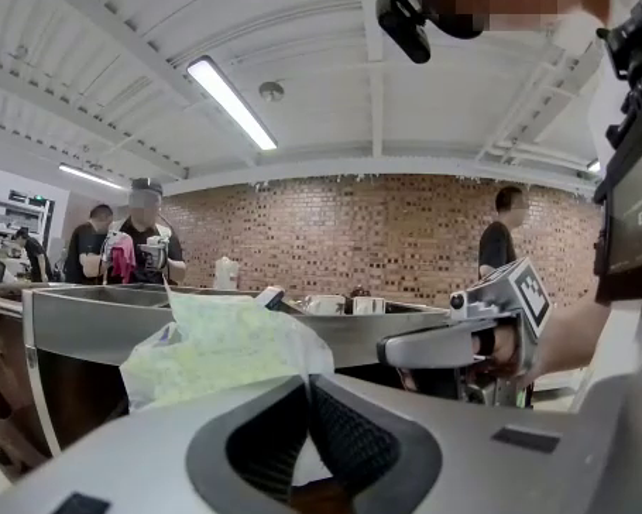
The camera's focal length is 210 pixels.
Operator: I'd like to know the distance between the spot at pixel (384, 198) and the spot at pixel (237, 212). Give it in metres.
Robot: 1.832 metres
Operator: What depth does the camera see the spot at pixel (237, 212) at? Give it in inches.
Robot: 104.6 inches
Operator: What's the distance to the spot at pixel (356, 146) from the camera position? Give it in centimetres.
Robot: 251.3 centimetres
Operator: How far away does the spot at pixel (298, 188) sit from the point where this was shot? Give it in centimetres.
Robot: 257.3 centimetres
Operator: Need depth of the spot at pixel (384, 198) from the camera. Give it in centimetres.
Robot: 238.3 centimetres
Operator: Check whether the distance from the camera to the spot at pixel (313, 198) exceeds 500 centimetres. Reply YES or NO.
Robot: NO
